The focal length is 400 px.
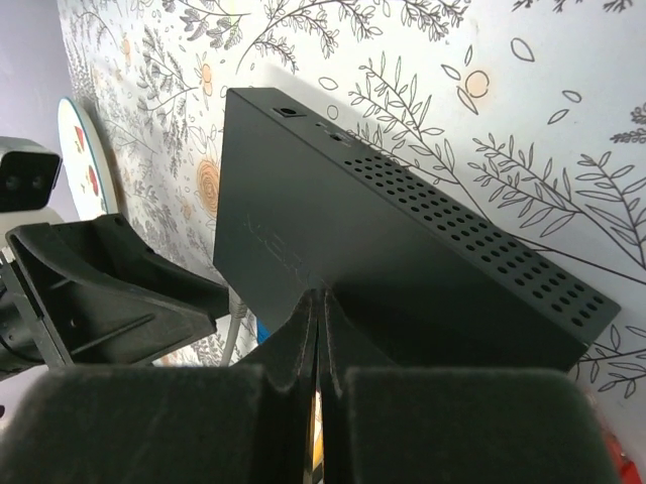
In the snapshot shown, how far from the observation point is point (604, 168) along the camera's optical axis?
0.095 m

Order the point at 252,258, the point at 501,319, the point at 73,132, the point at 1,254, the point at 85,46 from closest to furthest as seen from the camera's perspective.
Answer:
the point at 501,319 → the point at 252,258 → the point at 1,254 → the point at 85,46 → the point at 73,132

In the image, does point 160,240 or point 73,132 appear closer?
point 160,240

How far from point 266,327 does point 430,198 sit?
108 mm

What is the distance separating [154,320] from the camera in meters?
0.231

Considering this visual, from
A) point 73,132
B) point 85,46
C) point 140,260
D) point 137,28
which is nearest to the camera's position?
point 140,260

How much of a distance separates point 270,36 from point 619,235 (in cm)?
15.6

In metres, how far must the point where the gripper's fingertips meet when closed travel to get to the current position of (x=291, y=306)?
0.027

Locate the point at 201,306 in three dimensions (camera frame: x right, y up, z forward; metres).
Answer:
(-0.082, -0.040, 0.266)

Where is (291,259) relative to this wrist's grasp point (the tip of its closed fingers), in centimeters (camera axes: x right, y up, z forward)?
(-1.2, 1.4, 1.4)

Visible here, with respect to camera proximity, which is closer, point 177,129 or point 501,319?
point 501,319

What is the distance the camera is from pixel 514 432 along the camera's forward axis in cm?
3.1

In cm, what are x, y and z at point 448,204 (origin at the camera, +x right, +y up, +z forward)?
(3.9, 1.3, 12.4)

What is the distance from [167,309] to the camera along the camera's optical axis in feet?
0.754

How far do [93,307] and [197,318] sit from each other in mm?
63

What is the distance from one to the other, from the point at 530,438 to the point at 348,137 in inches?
5.20

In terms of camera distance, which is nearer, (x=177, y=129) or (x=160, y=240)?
(x=177, y=129)

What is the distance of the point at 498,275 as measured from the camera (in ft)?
0.323

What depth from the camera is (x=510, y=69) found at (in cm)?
10.5

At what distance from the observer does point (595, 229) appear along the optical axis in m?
0.100

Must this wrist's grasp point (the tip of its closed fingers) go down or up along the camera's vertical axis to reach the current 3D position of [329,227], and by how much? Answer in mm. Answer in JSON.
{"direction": "up", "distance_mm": 26}

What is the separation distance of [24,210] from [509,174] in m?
0.282

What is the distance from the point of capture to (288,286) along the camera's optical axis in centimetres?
17.0

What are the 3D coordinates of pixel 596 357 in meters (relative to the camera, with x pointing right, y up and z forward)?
(0.075, -0.030, 0.107)

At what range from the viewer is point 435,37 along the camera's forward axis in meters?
0.119

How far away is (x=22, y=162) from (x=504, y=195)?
0.875ft

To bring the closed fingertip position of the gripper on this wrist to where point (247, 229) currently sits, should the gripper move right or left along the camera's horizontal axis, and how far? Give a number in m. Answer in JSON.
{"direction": "left", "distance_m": 0.034}
